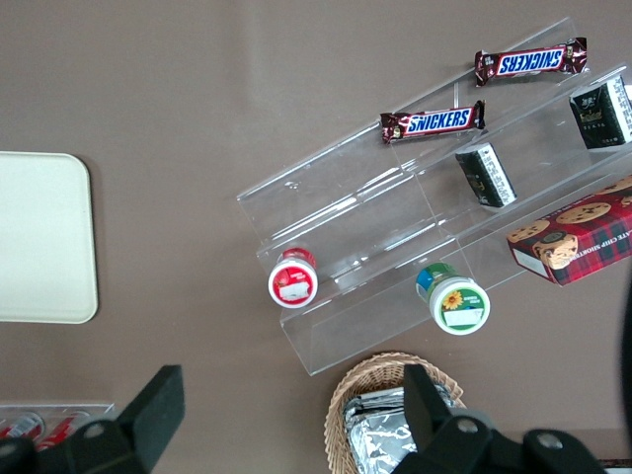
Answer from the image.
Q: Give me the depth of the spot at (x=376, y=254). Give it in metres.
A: 0.591m
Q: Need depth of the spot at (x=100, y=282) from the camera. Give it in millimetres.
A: 597mm
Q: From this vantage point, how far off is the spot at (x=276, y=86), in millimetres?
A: 555mm
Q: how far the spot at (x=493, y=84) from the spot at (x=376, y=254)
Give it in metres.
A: 0.290m
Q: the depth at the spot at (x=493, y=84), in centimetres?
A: 55.1cm
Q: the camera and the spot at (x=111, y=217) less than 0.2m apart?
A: no
